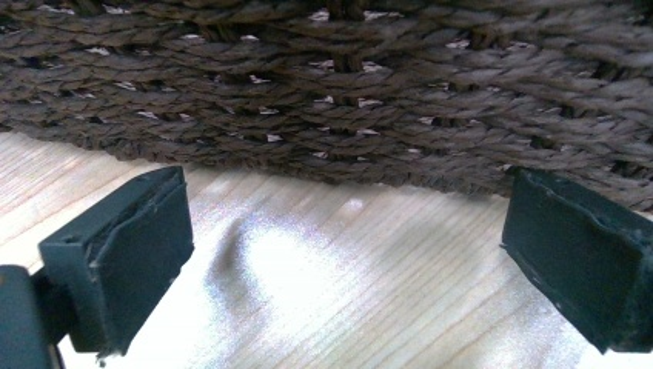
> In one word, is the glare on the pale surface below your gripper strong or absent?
Strong
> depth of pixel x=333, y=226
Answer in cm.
From the lens, pixel x=333, y=226 is about 11.3 centimeters away.
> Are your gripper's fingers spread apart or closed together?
My gripper's fingers are spread apart.
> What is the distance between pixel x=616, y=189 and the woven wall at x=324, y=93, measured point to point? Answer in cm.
The woven wall at x=324, y=93 lies at a distance from pixel x=616, y=189 of about 7.9 centimeters.
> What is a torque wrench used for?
A torque wrench is used to tighten a nut or bolt to a set amount of torque.
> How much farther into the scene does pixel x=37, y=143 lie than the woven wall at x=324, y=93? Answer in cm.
Compared with the woven wall at x=324, y=93, pixel x=37, y=143 is farther from the lens by 5.0 centimeters.
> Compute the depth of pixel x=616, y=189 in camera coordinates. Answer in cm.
In camera coordinates, pixel x=616, y=189 has a depth of 8.6 centimeters.
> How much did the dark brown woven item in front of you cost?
I can't tell from a photo.
